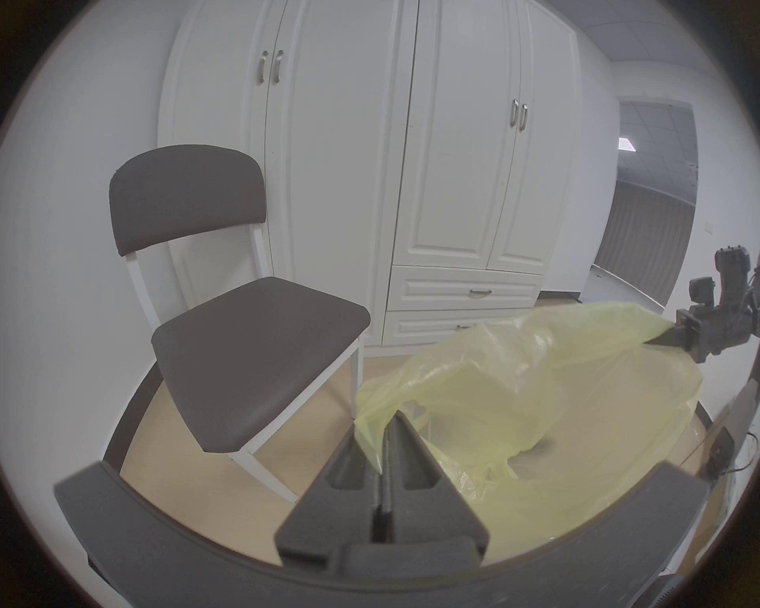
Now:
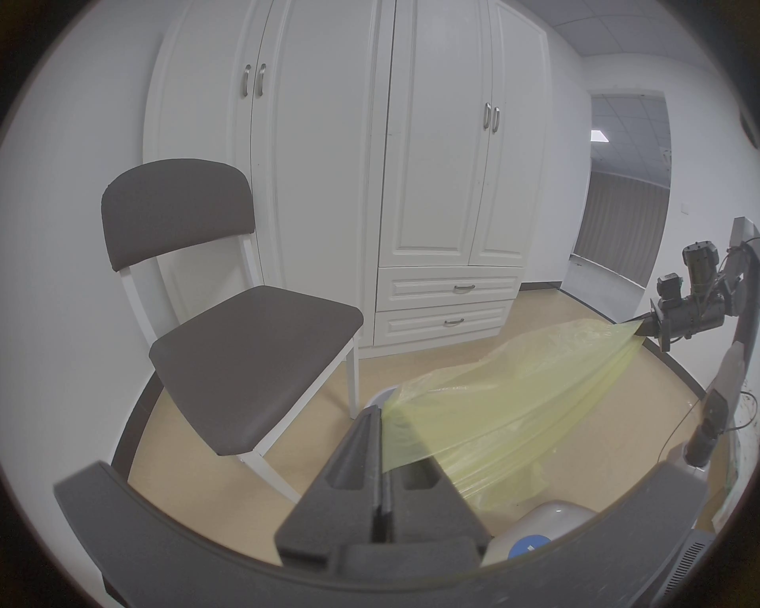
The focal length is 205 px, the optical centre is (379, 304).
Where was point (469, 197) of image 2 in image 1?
[492, 197]
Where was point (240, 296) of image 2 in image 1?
[248, 286]
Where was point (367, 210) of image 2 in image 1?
[384, 205]
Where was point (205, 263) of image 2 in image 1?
[215, 251]
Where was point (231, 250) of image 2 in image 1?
[241, 239]
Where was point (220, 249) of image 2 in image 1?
[231, 237]
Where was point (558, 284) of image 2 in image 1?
[577, 295]
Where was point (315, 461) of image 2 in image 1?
[311, 458]
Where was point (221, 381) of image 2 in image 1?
[216, 375]
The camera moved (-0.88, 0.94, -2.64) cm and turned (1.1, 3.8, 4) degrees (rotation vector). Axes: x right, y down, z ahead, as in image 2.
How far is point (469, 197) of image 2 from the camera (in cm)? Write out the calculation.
Same point in image 1: (492, 197)
Lens distortion: too large to triangulate
Depth by eye ≈ 67.9 cm
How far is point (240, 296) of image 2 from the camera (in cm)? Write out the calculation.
Same point in image 1: (248, 286)
Lens distortion: too large to triangulate
Depth by eye ≈ 49.5 cm
